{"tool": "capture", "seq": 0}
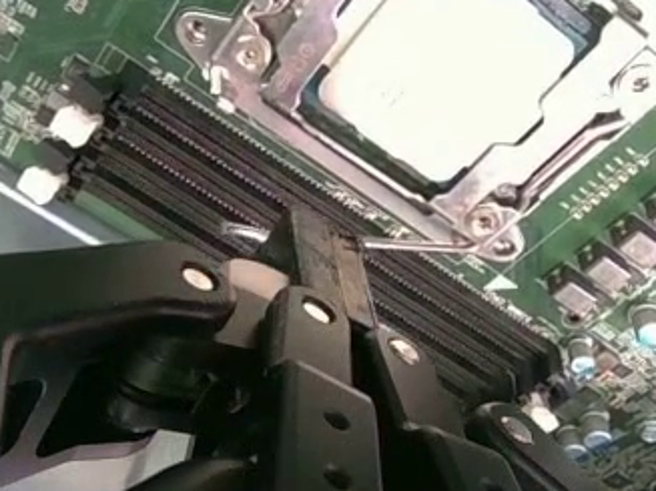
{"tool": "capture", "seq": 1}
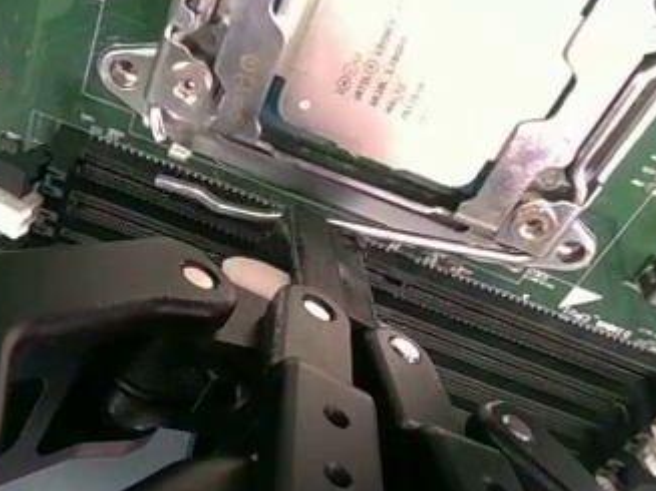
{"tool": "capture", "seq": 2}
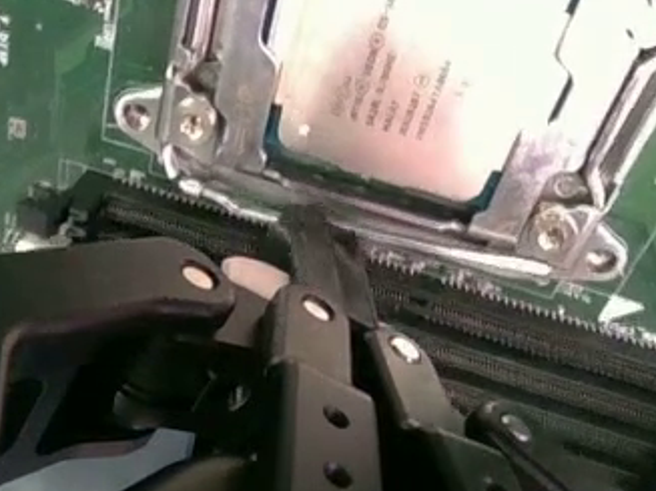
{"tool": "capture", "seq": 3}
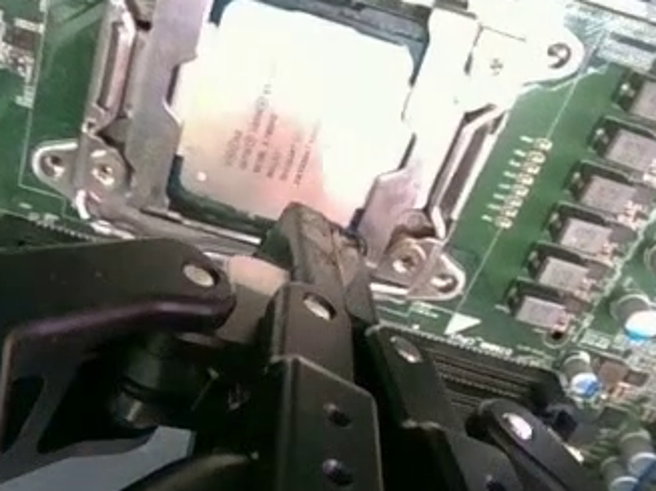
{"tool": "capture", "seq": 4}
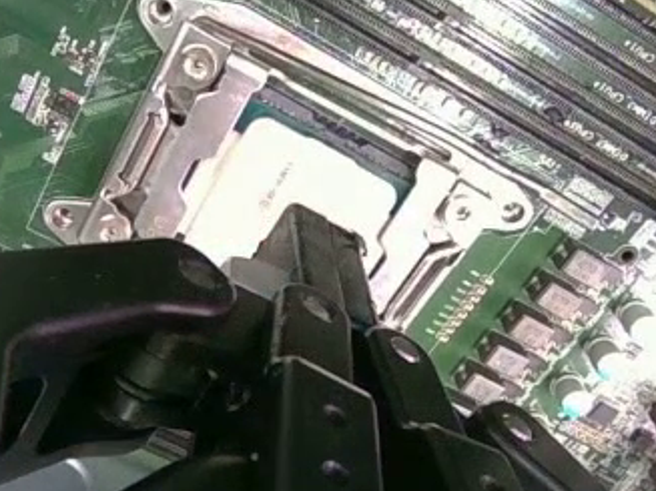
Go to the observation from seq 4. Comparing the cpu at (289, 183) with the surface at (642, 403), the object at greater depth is the surface at (642, 403).
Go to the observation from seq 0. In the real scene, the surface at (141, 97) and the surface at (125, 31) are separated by 1.5cm, point to point.
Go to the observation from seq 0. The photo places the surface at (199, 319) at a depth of 10.5cm.
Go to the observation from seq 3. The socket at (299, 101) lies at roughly 16.4cm from the camera.
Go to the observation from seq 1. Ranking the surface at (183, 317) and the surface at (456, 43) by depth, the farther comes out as the surface at (456, 43).
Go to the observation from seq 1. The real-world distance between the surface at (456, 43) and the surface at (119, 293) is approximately 7.2cm.
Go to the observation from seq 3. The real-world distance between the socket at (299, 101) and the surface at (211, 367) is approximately 7.2cm.
